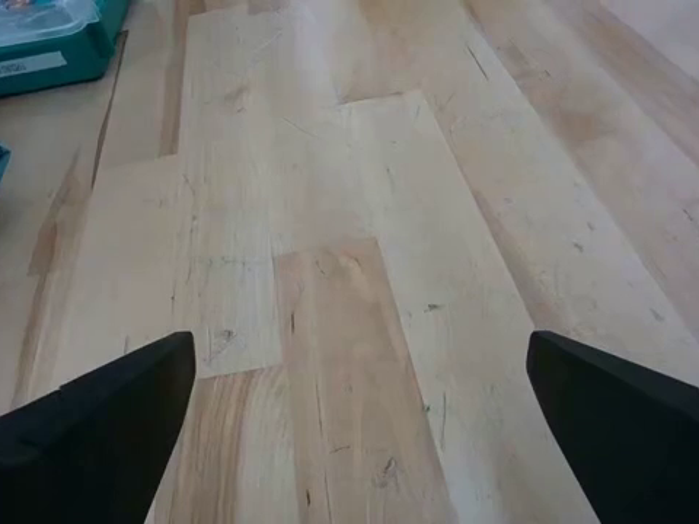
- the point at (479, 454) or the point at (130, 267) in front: the point at (479, 454)
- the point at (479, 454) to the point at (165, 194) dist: 175 mm
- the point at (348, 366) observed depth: 162 mm
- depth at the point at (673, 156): 206 mm
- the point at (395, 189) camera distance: 209 mm
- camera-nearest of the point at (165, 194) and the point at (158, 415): the point at (158, 415)
